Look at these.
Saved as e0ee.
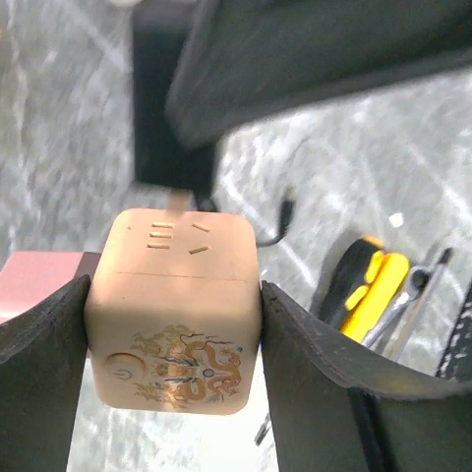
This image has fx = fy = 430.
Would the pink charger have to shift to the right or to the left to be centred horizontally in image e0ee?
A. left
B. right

B

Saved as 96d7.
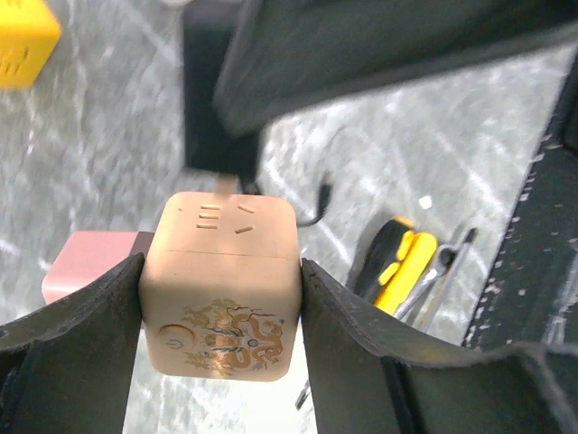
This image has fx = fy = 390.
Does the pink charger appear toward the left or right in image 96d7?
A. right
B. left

B

